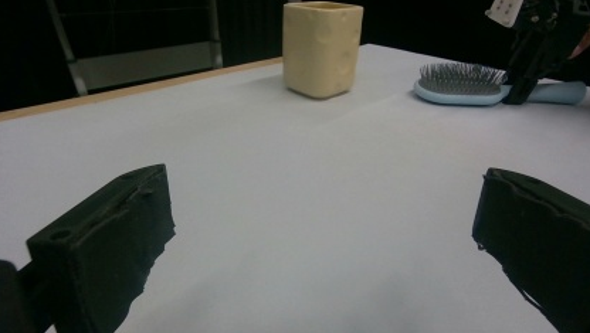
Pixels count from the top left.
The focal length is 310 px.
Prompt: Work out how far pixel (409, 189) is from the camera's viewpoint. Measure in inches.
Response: approx. 10.0 in

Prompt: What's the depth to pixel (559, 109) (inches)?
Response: approx. 16.2 in

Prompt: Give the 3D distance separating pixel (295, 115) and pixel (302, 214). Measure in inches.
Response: approx. 7.0 in

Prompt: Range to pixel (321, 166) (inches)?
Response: approx. 11.0 in

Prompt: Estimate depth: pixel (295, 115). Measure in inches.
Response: approx. 14.7 in

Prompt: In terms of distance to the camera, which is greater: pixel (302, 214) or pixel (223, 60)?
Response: pixel (223, 60)

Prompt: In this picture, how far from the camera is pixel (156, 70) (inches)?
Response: approx. 69.5 in

